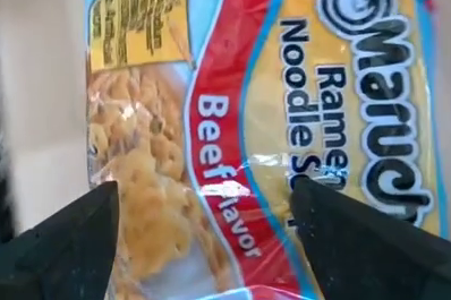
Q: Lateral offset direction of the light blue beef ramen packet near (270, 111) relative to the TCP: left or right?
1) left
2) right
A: 2
